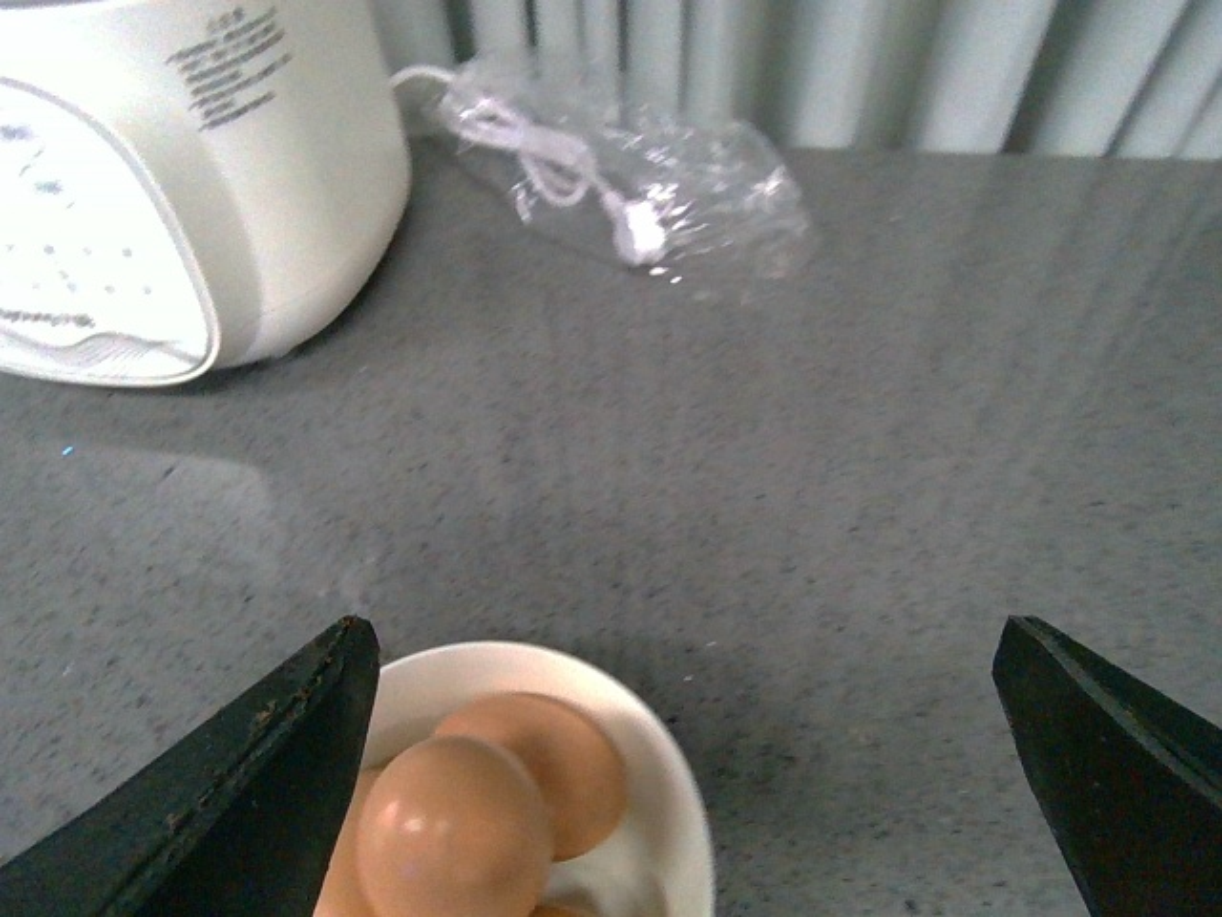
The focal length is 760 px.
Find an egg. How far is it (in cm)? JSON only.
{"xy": [455, 831], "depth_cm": 15.7}
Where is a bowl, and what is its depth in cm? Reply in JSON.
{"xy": [652, 870], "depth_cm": 20.0}
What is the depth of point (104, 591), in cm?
28.6
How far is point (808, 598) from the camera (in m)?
0.282
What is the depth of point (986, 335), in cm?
38.6
